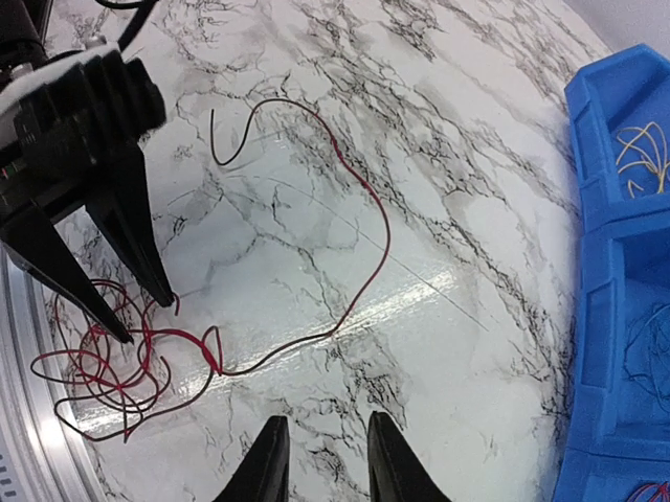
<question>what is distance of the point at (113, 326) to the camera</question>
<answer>143mm</answer>
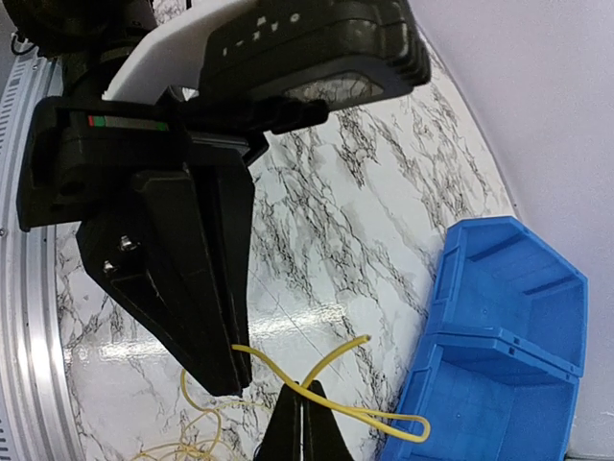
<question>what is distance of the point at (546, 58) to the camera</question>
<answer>414mm</answer>
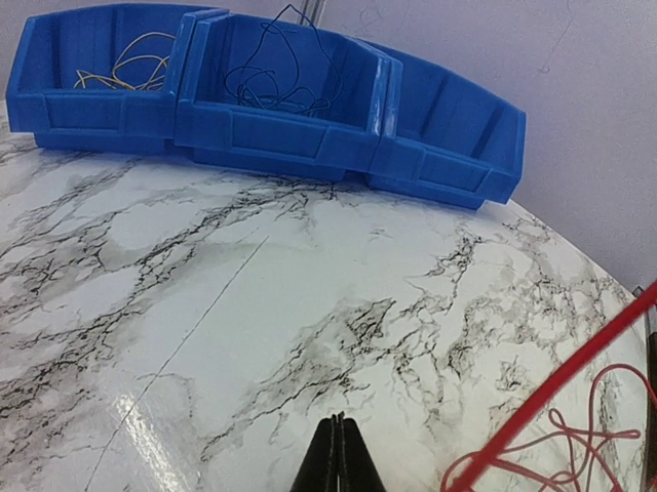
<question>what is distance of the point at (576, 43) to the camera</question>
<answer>321mm</answer>
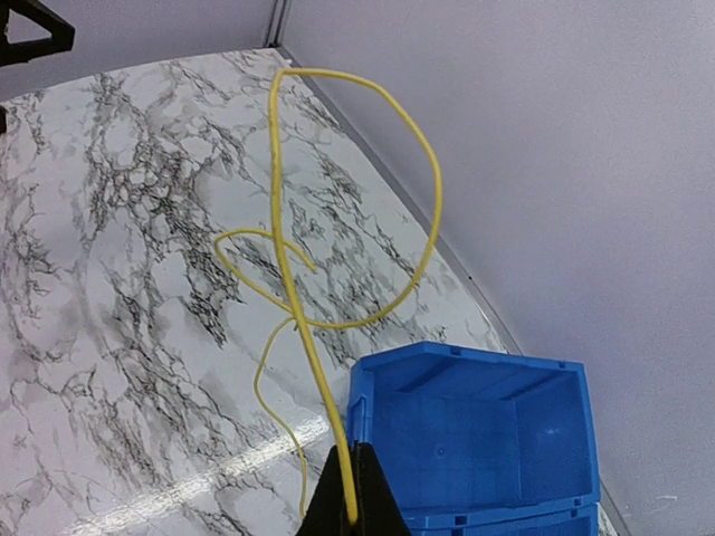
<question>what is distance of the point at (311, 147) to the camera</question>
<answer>566mm</answer>
